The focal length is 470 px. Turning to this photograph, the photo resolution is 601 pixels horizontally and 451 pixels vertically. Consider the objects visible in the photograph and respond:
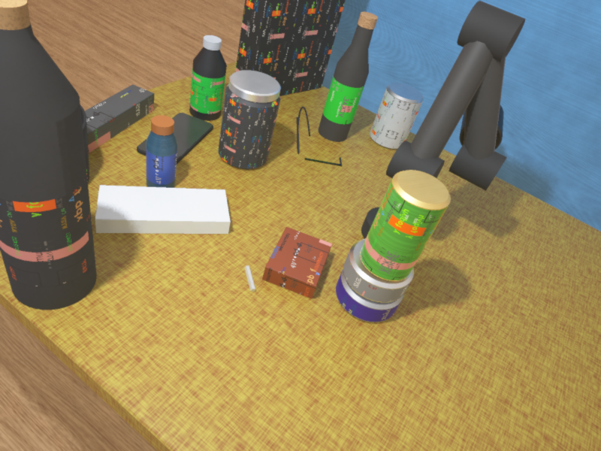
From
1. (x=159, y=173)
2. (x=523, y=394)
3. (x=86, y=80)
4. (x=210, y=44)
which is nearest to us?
(x=523, y=394)

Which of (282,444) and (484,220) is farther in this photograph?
(484,220)

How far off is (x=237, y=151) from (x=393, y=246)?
13.26 inches

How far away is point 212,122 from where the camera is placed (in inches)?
33.92

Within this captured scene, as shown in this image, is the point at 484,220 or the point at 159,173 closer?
the point at 159,173

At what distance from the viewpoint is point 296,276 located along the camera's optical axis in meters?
0.591

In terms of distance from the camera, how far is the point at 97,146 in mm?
732

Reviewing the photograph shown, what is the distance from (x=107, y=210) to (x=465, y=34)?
0.501 meters

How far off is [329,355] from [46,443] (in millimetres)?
827

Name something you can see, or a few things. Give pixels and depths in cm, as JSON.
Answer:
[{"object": "bottle", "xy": [348, 83], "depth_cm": 83.0}, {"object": "box", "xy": [297, 262], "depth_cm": 61.0}, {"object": "can", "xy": [396, 115], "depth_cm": 88.4}]

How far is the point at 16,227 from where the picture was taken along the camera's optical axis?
42.8 cm

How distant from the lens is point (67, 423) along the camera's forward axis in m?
1.066

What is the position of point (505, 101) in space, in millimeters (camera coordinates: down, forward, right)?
(-274, 1038, 456)

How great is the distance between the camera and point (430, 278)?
2.246ft

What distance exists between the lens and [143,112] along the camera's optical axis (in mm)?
815

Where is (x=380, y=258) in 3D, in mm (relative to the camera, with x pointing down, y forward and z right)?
(39, 540, 92)

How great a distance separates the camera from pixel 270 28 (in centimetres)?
86.3

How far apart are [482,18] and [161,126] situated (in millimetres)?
424
